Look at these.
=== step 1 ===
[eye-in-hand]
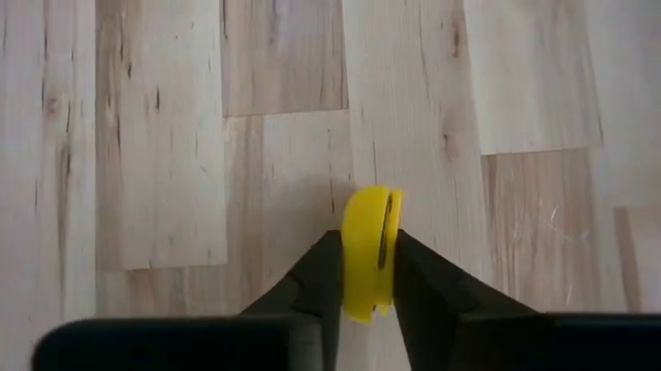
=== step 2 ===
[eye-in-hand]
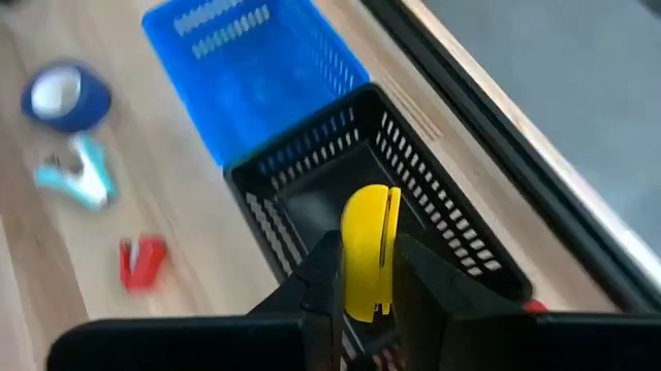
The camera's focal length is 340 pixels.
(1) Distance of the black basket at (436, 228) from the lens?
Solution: The black basket at (436, 228) sits 23.0 cm from the camera.
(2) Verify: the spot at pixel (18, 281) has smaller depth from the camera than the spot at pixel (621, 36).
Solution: Yes
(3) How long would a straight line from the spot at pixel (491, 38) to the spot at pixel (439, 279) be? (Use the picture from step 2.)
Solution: The direct distance between the spot at pixel (491, 38) and the spot at pixel (439, 279) works out to 145.2 cm.
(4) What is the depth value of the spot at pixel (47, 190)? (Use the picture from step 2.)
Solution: Measured from the camera, the spot at pixel (47, 190) is 28.4 cm away.
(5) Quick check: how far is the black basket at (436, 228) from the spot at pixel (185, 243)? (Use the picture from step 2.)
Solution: The real-world distance between the black basket at (436, 228) and the spot at pixel (185, 243) is approximately 18.9 cm.
